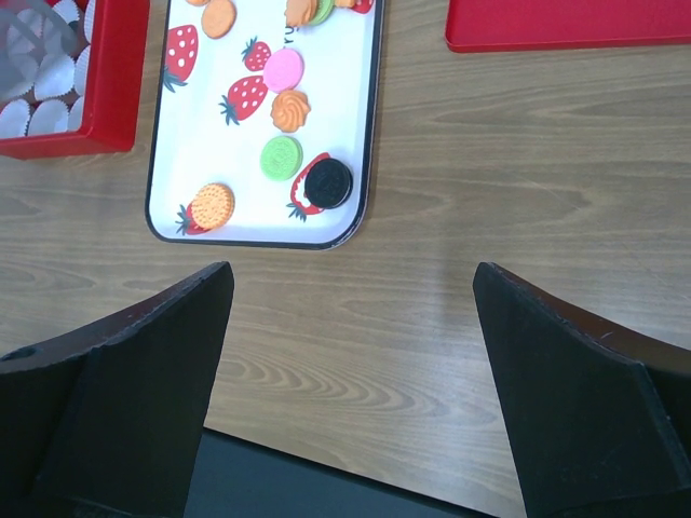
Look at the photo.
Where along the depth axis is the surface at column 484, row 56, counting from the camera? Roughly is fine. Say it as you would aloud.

fourteen inches

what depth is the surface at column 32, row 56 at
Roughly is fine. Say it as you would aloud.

twenty-one inches

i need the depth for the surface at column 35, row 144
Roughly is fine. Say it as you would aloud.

twenty inches

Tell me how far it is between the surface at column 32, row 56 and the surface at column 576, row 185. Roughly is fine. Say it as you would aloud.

twenty-five inches

